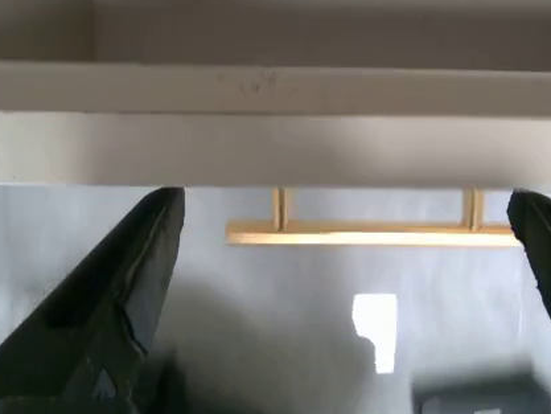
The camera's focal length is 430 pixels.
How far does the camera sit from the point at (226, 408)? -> 31.1 centimetres.
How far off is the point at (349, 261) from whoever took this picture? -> 29.2 centimetres.
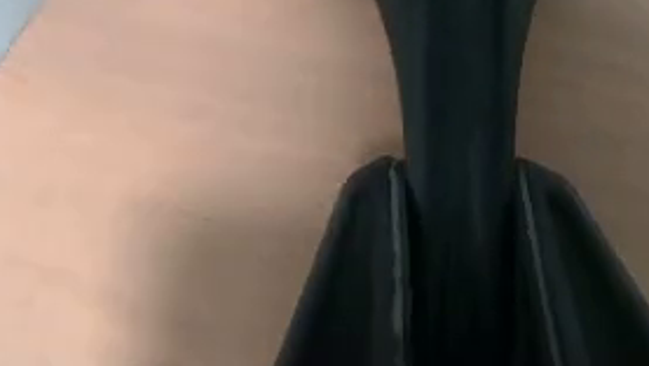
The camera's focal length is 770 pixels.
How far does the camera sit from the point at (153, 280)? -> 15.6 centimetres.
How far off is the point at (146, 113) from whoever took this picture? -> 16.5 centimetres.
